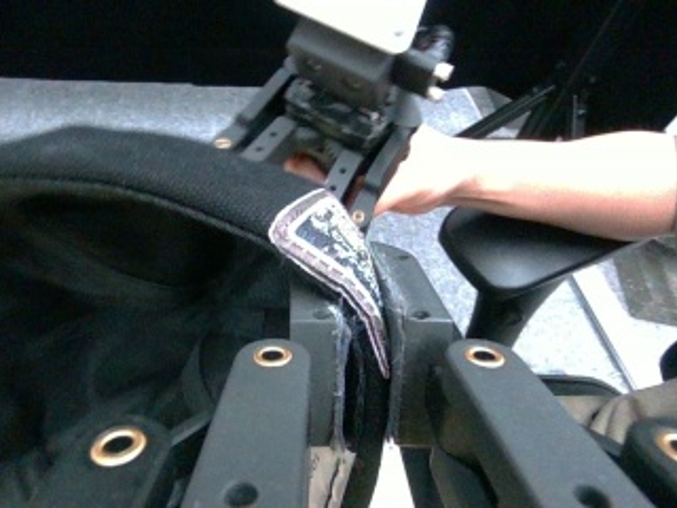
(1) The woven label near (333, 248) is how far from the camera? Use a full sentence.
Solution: The distance between the lens and the woven label near (333, 248) is 9.0 centimeters.
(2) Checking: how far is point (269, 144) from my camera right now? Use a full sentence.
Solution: The distance between the camera and point (269, 144) comes out to 21.7 centimeters.
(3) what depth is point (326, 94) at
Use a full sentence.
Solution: From where the picture was taken, point (326, 94) is about 22.3 centimeters away.
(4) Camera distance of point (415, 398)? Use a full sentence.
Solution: In camera coordinates, point (415, 398) has a depth of 8.9 centimeters.
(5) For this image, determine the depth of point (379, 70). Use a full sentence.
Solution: The distance between the camera and point (379, 70) comes out to 19.5 centimeters.
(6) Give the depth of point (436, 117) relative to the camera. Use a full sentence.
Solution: In this image, the depth of point (436, 117) is roughly 154.6 centimeters.
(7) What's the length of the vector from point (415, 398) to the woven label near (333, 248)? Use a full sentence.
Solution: distance from point (415, 398) to the woven label near (333, 248) is roughly 3.3 centimeters
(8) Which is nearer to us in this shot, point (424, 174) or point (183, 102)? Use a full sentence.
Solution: Weighing point (424, 174) against point (183, 102) for camera distance, the nearer is point (424, 174).
